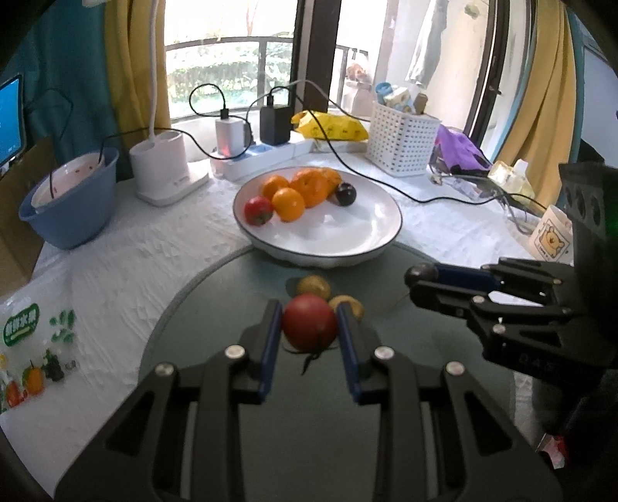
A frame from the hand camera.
Seen from the camera, the spot at x=444, y=329 lies at a depth of 17.4 cm.
From the camera's viewpoint, the farther of the spot at x=284, y=441 and the spot at x=260, y=211 is the spot at x=260, y=211.
When the spot at x=217, y=154 and the spot at x=179, y=122 are compared by distance to the camera, the closer is the spot at x=217, y=154.
For the spot at x=306, y=119 versus the spot at x=327, y=442, closer to the camera is the spot at x=327, y=442.
